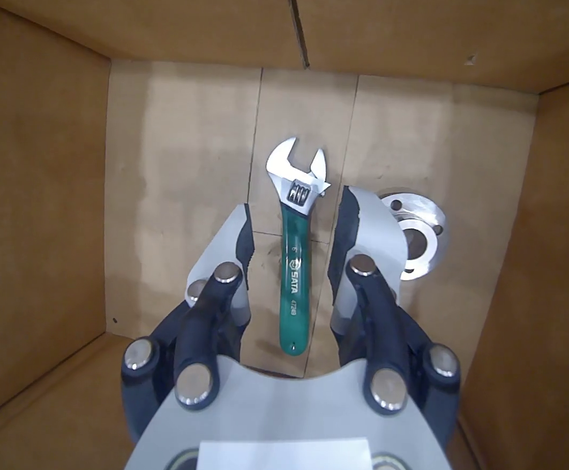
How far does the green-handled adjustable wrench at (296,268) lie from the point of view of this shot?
The green-handled adjustable wrench at (296,268) sits about 175 mm away.

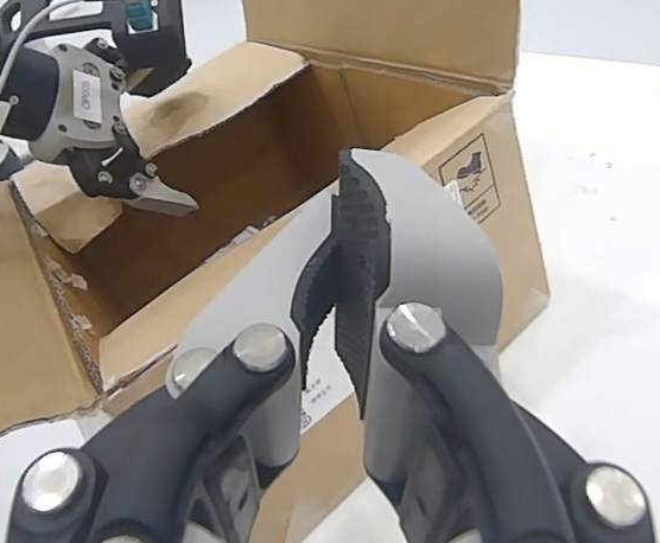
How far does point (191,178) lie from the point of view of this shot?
Point (191,178) sits about 462 mm away.

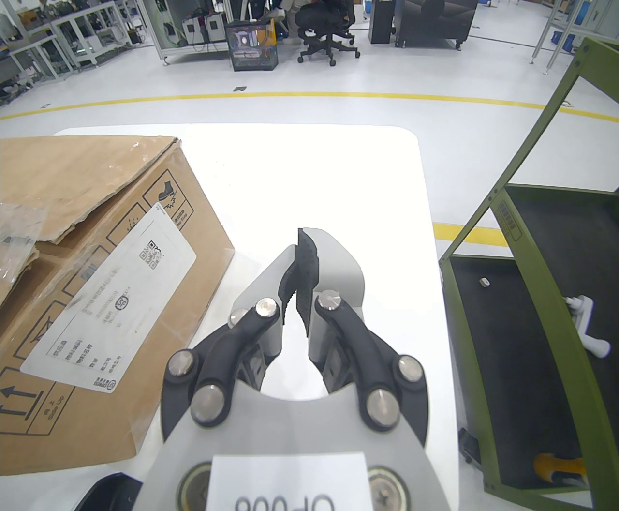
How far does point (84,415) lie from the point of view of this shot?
Point (84,415) sits about 145 mm away.

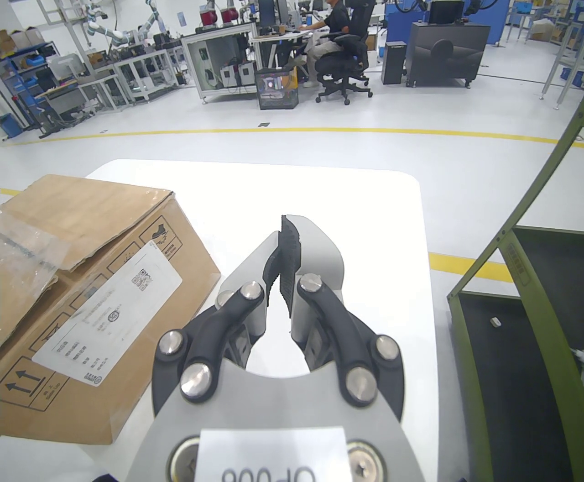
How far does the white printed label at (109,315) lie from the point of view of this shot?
The white printed label at (109,315) sits about 194 mm away.

